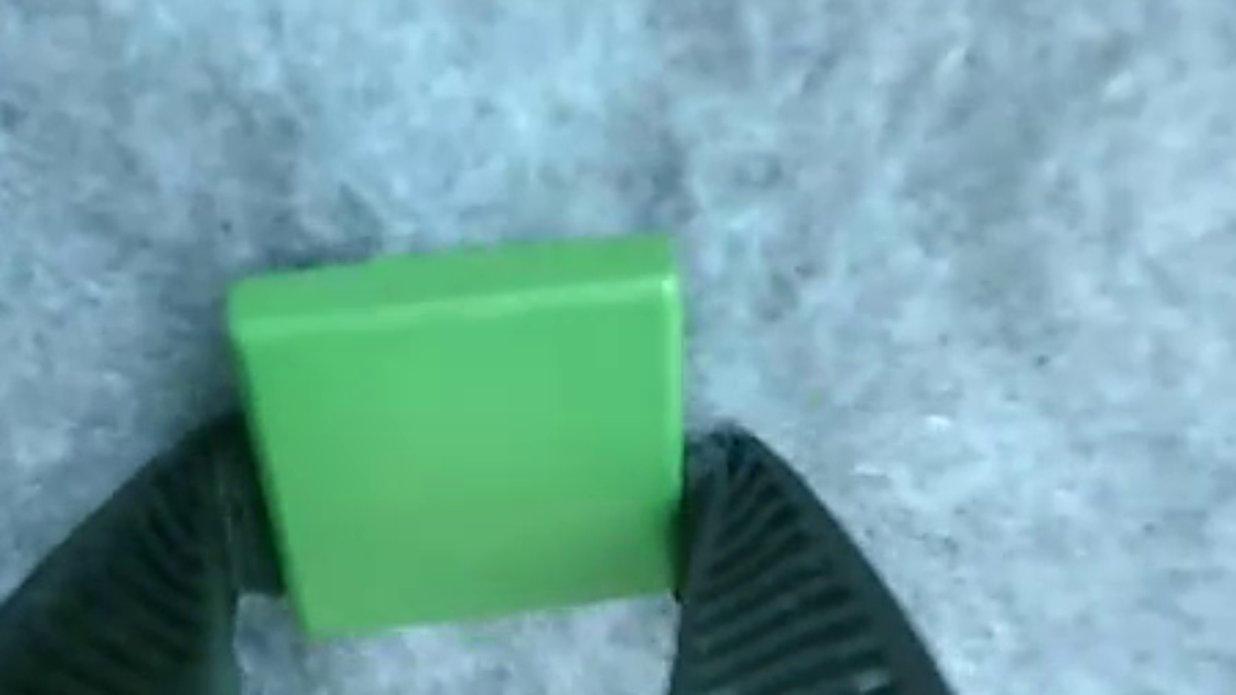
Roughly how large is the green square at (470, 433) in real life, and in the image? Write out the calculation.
Physical span ≈ 3.5 cm
Opposite edges: (260, 457), (680, 411)
Apparent span = sqrt((680 - 260)^2 + (457 - 411)^2) = 423 px
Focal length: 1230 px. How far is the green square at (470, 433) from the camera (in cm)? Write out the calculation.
Distance = focal length * physical span / apparent span = 1230 * 3.5 / 423 = 10.2 cm
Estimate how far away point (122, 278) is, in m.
0.118
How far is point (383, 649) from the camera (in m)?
0.134
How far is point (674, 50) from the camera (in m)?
0.108
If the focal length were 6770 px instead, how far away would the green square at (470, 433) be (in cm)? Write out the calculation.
Distance = focal length * physical span / apparent span = 6770 * 3.5 / 423 = 56.0 cm
